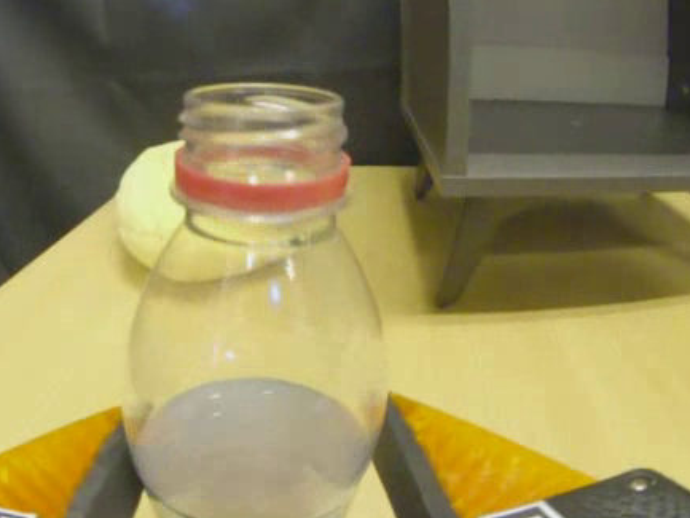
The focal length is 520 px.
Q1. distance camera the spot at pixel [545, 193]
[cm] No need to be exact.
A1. In camera coordinates, the spot at pixel [545, 193] has a depth of 35cm.

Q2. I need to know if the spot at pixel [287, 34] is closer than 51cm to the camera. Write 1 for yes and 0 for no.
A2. 0

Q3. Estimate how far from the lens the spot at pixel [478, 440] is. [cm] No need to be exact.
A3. The distance from the camera to the spot at pixel [478, 440] is 12cm.

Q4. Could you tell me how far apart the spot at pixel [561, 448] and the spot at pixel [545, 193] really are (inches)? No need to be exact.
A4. The vector from the spot at pixel [561, 448] to the spot at pixel [545, 193] has a length of 8in.

